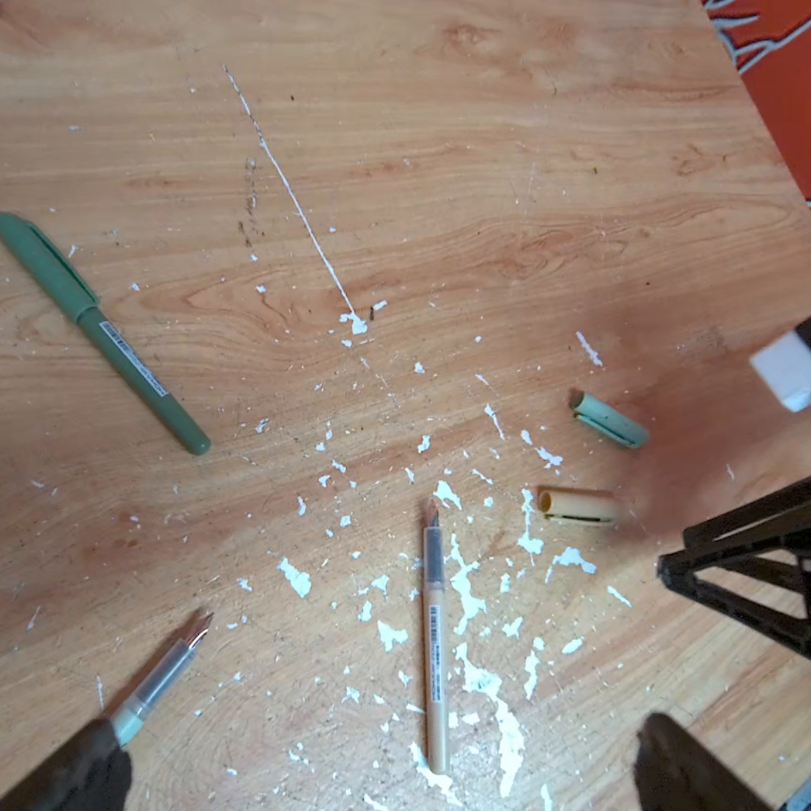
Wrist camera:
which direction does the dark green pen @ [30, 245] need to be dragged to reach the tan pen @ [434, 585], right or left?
right

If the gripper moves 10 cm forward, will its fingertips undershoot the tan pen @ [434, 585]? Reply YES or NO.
YES

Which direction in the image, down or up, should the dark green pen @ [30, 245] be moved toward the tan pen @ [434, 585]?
down

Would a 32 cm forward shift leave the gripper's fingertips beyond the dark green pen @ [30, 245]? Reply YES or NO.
YES

